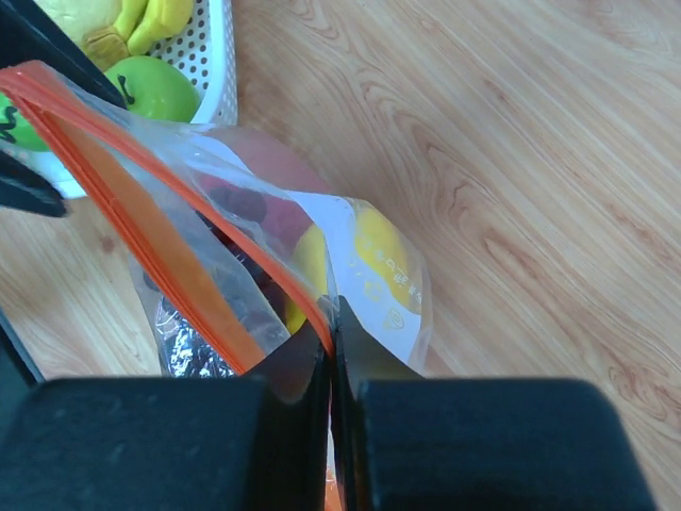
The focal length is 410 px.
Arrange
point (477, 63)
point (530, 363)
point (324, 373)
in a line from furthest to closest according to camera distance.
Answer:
point (477, 63), point (530, 363), point (324, 373)

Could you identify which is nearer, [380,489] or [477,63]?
[380,489]

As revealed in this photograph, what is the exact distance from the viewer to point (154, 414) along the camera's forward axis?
0.032 meters

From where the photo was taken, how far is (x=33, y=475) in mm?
29

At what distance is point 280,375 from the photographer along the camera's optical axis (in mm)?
80

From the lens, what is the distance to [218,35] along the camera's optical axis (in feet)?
0.868

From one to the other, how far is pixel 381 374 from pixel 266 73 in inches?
13.11

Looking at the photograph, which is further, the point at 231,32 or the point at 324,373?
the point at 231,32

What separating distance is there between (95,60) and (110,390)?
373mm

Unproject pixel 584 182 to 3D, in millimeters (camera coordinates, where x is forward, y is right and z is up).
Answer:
(303, 185, 53)

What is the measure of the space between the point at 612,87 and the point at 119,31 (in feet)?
1.254

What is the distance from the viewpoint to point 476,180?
316mm

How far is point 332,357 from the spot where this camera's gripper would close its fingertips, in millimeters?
58

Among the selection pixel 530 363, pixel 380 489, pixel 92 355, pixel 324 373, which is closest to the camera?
pixel 380 489

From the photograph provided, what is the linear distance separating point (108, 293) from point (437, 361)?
0.280m

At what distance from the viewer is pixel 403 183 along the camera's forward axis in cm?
32.4

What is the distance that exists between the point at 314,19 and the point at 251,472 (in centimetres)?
38.7

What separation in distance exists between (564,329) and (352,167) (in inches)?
7.82

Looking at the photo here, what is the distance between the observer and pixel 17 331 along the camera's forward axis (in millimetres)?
362

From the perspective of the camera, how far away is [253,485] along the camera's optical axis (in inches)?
1.36

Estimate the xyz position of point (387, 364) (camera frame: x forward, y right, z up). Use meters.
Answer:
(0.086, 0.011, -0.023)

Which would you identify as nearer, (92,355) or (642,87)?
(642,87)

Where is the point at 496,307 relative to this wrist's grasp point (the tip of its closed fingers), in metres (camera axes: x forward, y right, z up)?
(0.154, 0.119, -0.019)

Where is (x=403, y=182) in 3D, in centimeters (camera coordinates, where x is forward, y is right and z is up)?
(32.4, 5.3, 5.6)

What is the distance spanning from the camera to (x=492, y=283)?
1.002 feet

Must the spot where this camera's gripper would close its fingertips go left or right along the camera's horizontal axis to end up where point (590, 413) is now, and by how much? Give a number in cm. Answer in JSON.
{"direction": "right", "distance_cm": 2.1}

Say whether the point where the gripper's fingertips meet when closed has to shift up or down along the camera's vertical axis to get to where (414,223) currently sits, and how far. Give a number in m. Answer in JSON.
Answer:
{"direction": "up", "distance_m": 0.044}
